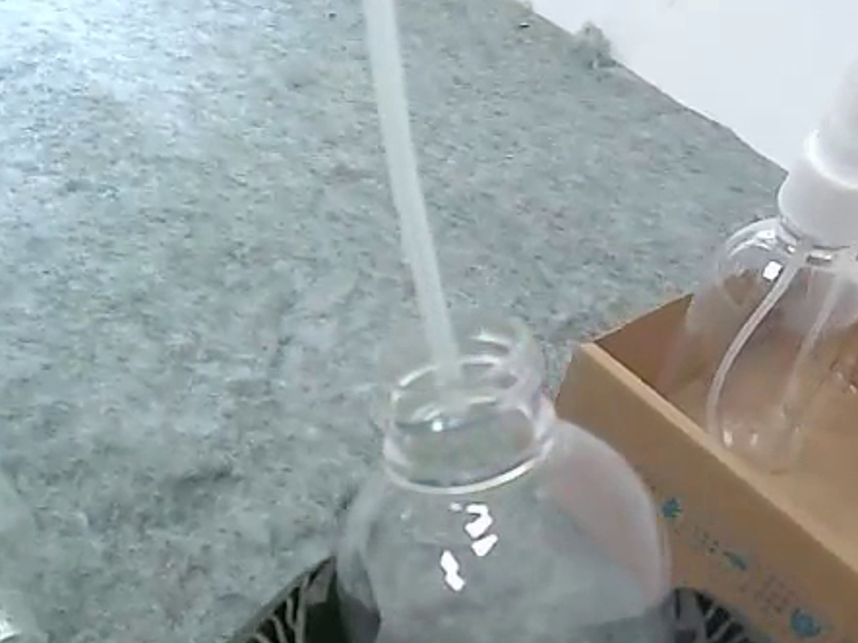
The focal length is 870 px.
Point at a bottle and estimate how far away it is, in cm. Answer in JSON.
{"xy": [504, 566], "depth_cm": 10.8}
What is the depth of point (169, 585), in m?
0.217
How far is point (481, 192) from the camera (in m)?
0.384
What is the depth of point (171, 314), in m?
0.280
